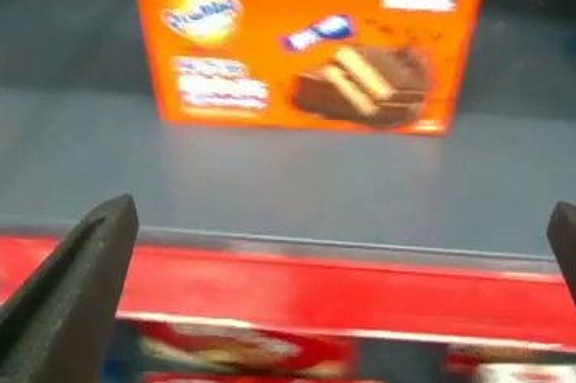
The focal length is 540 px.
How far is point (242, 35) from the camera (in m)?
0.302
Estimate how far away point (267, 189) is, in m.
0.309
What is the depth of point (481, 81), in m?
0.408
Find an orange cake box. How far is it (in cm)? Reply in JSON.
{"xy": [308, 28], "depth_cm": 29.9}
